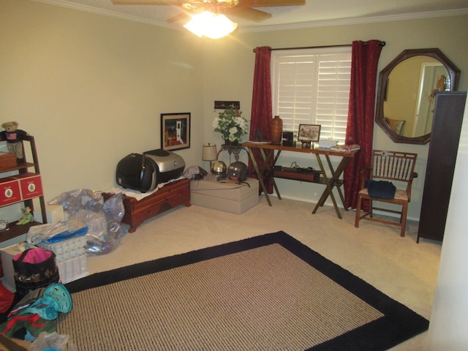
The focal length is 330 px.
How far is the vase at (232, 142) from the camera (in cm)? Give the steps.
Opposite edges: (224, 142), (238, 143)
True size ~ 21.1 cm
Size in pixels = sqrt((238 - 224)**2 + (143 - 142)**2) = 14 px
Distance = focal length * true size / size in pixels = 330 * 21.1 / 14 = 497.4 cm
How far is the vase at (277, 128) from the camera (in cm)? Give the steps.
Opposite edges: (276, 115), (276, 144)
True size ~ 39.7 cm
Size in pixels = 144 - 115 = 29 px
Distance = focal length * true size / size in pixels = 330 * 39.7 / 29 = 451.8 cm
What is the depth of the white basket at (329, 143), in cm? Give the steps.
Opposite edges: (318, 143), (337, 143)
True size ~ 23.9 cm
Size in pixels = 337 - 318 = 19 px
Distance = focal length * true size / size in pixels = 330 * 23.9 / 19 = 415.1 cm
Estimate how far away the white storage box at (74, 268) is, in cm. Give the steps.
Opposite edges: (59, 273), (88, 264)
True size ~ 25.5 cm
Size in pixels = sqrt((88 - 59)**2 + (273 - 264)**2) = 30 px
Distance = focal length * true size / size in pixels = 330 * 25.5 / 30 = 280.5 cm
